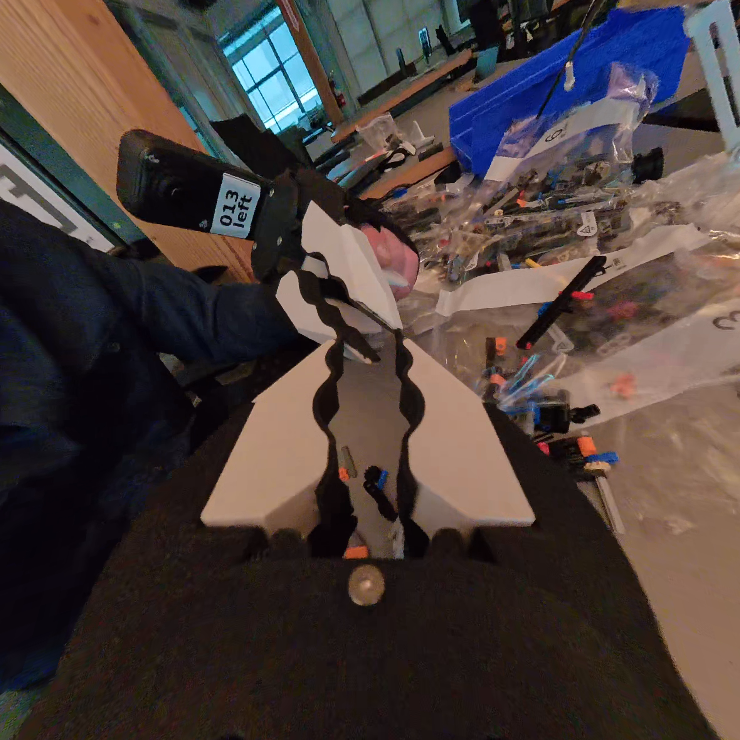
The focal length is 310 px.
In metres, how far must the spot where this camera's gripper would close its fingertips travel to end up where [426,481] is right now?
0.092

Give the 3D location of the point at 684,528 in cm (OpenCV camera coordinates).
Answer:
(14.8, 7.5, 14.7)

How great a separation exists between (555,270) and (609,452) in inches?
6.30

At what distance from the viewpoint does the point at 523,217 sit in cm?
36.8

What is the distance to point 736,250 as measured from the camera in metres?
0.203

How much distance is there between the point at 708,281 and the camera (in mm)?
203

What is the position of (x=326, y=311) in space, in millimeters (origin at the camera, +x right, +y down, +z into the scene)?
(-24, -32, 174)

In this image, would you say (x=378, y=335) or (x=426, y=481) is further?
(x=378, y=335)

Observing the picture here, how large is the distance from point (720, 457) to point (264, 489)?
220 millimetres

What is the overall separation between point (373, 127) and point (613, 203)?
34.26 inches

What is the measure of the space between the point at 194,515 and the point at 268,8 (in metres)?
6.997

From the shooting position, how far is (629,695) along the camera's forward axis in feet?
0.129

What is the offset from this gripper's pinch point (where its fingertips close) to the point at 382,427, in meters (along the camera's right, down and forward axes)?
(0.011, 0.065, 0.121)

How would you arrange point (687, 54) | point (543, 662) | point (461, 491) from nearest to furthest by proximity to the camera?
1. point (543, 662)
2. point (461, 491)
3. point (687, 54)

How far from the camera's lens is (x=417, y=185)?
70.8 centimetres

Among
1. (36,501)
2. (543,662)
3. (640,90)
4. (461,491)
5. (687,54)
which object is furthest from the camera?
(687,54)

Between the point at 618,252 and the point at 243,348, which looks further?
the point at 243,348

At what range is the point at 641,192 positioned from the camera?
10.91 inches

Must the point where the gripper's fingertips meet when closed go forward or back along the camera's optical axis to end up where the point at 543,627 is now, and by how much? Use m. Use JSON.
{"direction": "back", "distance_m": 0.107}

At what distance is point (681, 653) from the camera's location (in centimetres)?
12.3

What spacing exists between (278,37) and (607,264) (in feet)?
23.045

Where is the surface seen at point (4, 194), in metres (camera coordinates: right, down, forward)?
(-0.782, -0.375, 0.663)

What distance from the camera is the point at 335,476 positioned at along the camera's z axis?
0.246 ft

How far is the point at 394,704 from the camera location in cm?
3.8

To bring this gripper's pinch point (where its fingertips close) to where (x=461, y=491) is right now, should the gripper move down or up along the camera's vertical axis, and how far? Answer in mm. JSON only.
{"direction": "down", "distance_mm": 42}

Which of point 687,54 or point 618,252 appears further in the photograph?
point 687,54

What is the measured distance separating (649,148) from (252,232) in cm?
48.3
